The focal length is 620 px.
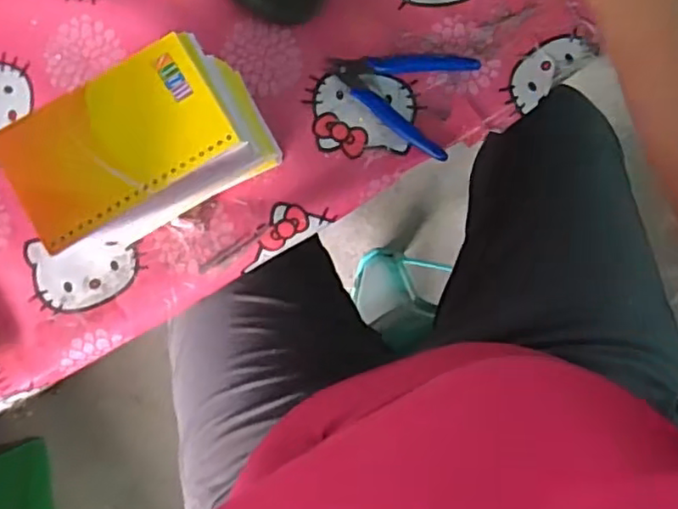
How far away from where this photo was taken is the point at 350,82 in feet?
1.615

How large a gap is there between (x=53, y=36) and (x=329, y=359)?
355mm

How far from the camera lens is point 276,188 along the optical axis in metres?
0.501

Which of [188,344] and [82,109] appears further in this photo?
[188,344]

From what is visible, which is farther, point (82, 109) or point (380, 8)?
point (380, 8)

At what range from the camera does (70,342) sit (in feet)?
1.696

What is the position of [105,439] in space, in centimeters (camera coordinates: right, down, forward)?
(-42.1, 33.2, 125.5)

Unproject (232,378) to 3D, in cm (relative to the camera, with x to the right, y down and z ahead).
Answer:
(-8.1, 9.4, 52.0)

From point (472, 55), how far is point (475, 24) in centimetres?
2.7

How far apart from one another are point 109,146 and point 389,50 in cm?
22.8

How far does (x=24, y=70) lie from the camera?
52.4cm

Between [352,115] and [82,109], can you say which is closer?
[82,109]

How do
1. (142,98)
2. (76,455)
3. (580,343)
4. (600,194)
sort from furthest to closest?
1. (76,455)
2. (600,194)
3. (580,343)
4. (142,98)

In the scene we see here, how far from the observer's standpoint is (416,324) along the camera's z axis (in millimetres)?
650

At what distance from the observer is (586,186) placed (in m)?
0.547

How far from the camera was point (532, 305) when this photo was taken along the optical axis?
0.511 m

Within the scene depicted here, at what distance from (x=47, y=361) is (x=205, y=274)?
5.41 inches

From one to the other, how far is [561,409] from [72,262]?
1.329 feet

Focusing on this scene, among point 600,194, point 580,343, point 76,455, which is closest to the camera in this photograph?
point 580,343

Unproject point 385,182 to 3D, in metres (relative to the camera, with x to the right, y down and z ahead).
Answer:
(0.040, -0.060, 0.491)

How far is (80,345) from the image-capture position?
51.7 centimetres

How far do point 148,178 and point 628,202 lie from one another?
16.05 inches

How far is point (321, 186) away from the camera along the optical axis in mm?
493
